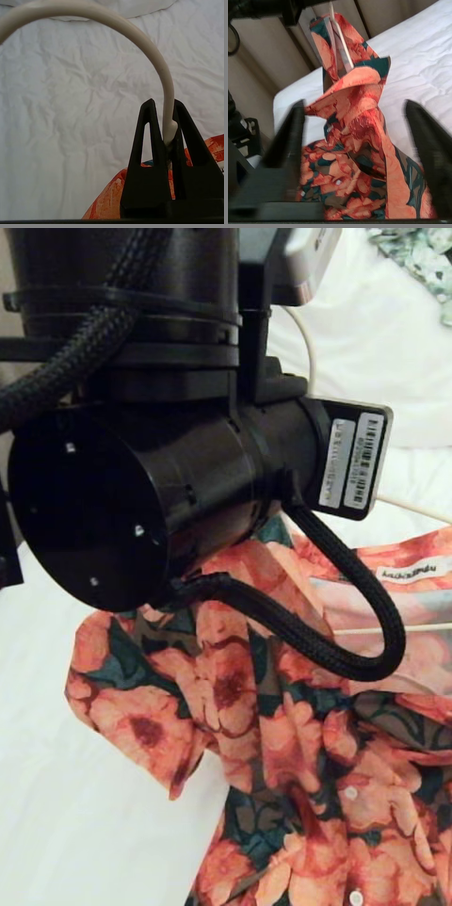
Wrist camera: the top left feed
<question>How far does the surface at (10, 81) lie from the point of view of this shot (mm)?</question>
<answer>~678 mm.</answer>
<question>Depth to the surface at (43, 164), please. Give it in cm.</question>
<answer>~51.3 cm.</answer>
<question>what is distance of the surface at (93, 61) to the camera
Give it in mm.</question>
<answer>~690 mm.</answer>
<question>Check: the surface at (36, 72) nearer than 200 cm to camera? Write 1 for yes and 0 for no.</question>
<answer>1</answer>
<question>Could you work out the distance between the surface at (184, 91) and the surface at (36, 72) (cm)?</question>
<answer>~46.9 cm.</answer>
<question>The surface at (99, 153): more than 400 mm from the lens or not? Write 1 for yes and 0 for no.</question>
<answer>1</answer>
